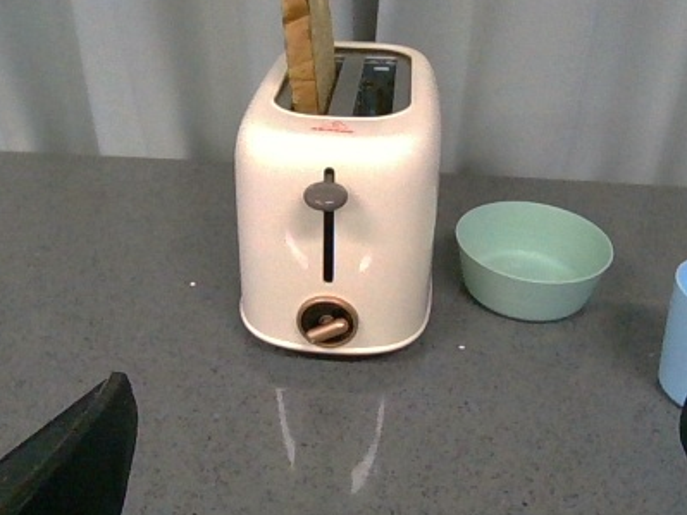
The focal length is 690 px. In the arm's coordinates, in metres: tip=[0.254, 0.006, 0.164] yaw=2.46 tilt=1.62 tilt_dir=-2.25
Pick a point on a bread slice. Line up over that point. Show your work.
Bread slice: pixel (305, 11)
Going straight down, the gripper lands: below the image
Gap right in the image ≈ -0.030 m
Gap up in the image ≈ 0.364 m
Image right, in the arm's axes = (cos(yaw), sin(yaw)) = (cos(2.46), sin(2.46)) = (-0.777, 0.630)
Image up, in the arm's axes = (-sin(yaw), cos(yaw)) = (-0.630, -0.777)
Move = gap right * image right + gap up * image up = -0.030 * (-0.777, 0.630) + 0.364 * (-0.630, -0.777) = (-0.206, -0.302) m
Goal = tip + move = (0.254, 0.006) + (-0.206, -0.302) = (0.048, -0.296) m
Distance to move = sqrt((-0.206)^2 + (-0.302)^2) = 0.366 m
Lined up already (within 0.02 m)? 0.366 >= 0.02, so no
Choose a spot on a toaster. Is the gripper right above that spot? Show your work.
Toaster: pixel (336, 188)
Going straight down, the gripper lands: below the image
Gap right in the image ≈ -0.008 m
Gap up in the image ≈ 0.277 m
Image right, in the arm's axes = (cos(yaw), sin(yaw)) = (cos(2.46), sin(2.46)) = (-0.777, 0.630)
Image up, in the arm's axes = (-sin(yaw), cos(yaw)) = (-0.630, -0.777)
Move = gap right * image right + gap up * image up = -0.008 * (-0.777, 0.630) + 0.277 * (-0.630, -0.777) = (-0.168, -0.220) m
Goal = tip + move = (0.254, 0.006) + (-0.168, -0.220) = (0.086, -0.214) m
Distance to move = sqrt((-0.168)^2 + (-0.220)^2) = 0.277 m
Lined up (within 0.02 m)? 0.277 >= 0.02, so no
